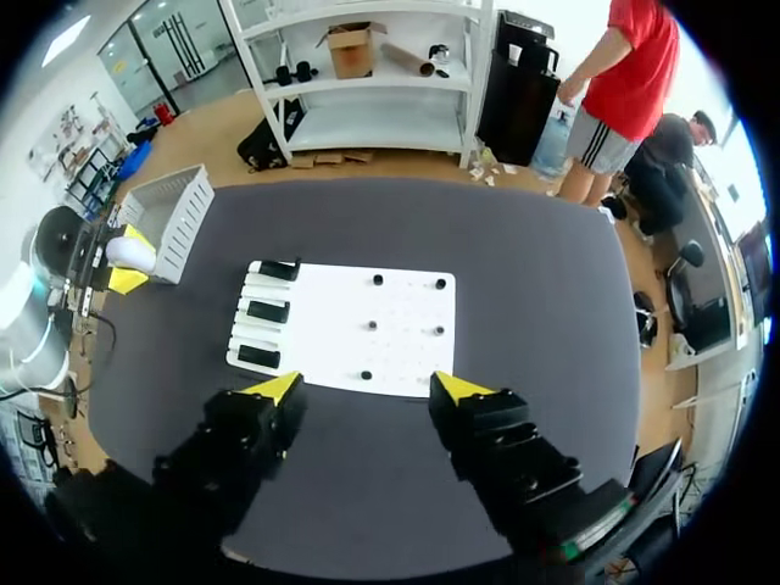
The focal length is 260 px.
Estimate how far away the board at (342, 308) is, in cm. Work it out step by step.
True span ≈ 16.0 cm
Endpoints: (337, 388), (346, 265)
Span in pixels = √((346 − 337)² + (388 − 265)²) = 123 px
Distance = focal length × true span / span in pixels = 260 × 16.0 / 123 = 33.8 cm
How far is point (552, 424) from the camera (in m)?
0.24
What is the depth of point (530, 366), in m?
0.28
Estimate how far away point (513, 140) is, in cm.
121.9
